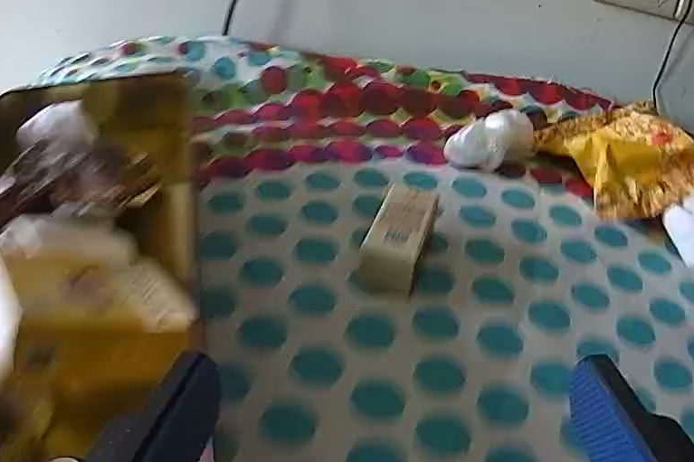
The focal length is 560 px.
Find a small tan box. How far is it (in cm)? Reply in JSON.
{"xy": [397, 236], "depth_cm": 29.0}
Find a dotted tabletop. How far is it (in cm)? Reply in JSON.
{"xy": [403, 394], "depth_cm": 24.3}
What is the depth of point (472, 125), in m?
0.385
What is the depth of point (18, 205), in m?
0.230
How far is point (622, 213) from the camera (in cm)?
34.5
